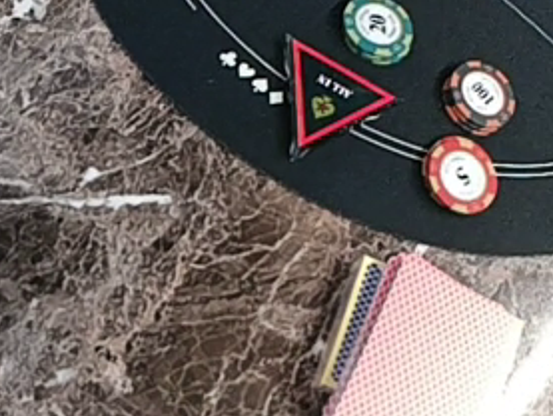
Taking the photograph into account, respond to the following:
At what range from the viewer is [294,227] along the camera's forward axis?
34.0 centimetres

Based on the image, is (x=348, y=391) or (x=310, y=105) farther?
(x=310, y=105)

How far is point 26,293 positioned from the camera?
30.7 centimetres

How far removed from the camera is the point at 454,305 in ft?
0.999

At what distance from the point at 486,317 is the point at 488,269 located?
0.052 metres

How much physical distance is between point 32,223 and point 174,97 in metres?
0.096

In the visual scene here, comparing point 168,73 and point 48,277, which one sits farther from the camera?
point 168,73

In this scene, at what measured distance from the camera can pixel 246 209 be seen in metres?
0.338

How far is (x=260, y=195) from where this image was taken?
34.1cm

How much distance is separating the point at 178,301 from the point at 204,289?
14mm

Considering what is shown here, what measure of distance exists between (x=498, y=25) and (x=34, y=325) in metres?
0.315

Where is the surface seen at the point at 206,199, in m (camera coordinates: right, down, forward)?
(-0.034, -0.004, 0.336)

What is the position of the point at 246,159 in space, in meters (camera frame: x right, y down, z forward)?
(-0.015, -0.024, 0.343)

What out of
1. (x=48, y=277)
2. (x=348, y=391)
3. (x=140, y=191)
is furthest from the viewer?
(x=140, y=191)

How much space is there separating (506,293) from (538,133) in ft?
0.318

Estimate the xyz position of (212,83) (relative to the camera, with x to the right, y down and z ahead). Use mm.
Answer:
(-32, -65, 353)

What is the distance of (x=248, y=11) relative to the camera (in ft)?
1.213

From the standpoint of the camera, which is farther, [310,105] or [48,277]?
[310,105]

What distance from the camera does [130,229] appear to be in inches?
12.79

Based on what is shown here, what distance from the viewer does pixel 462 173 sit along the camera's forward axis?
35.1 cm

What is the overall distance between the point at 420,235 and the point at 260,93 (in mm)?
110

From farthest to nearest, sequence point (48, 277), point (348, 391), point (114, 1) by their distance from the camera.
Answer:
point (114, 1)
point (48, 277)
point (348, 391)

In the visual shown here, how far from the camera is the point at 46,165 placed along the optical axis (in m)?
0.327
